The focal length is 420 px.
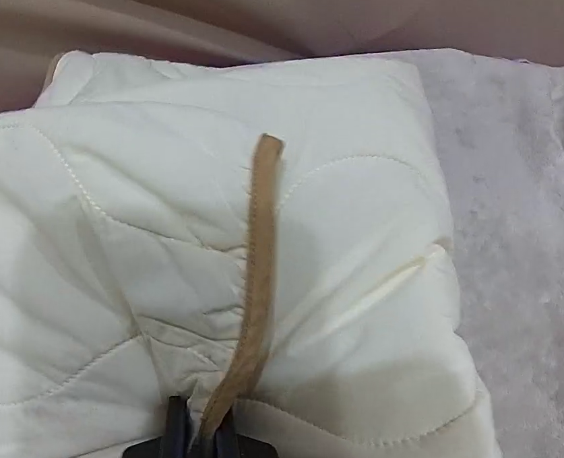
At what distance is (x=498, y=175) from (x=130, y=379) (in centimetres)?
18.7

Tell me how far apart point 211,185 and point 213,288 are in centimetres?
3.5

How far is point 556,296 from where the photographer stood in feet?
0.47

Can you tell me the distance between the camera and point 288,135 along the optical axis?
155mm

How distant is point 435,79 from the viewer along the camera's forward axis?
0.805ft

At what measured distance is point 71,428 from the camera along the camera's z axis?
10.8 centimetres

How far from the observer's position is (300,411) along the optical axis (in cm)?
11.7

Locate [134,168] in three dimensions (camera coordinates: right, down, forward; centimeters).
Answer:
(-5.0, -2.2, 13.8)

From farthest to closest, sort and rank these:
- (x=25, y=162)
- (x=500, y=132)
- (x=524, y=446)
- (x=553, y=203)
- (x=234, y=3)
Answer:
(x=234, y=3) → (x=500, y=132) → (x=553, y=203) → (x=25, y=162) → (x=524, y=446)

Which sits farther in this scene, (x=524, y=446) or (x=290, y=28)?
(x=290, y=28)

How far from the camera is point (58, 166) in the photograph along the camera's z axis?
0.441 ft

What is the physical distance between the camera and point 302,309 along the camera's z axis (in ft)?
0.41

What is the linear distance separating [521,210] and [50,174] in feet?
0.65

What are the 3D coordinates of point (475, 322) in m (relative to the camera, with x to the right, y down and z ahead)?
(0.073, 0.031, 0.141)

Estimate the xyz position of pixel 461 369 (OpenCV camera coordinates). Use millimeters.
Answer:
(53, 37, 109)

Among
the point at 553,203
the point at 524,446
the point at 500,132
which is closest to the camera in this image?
the point at 524,446

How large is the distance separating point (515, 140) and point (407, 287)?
14.0 cm

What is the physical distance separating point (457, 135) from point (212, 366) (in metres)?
0.17

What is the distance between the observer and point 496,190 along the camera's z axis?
0.599ft

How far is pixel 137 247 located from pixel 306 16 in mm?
225

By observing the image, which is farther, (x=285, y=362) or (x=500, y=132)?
(x=500, y=132)

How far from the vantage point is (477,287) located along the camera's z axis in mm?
151

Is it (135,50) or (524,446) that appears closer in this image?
(524,446)
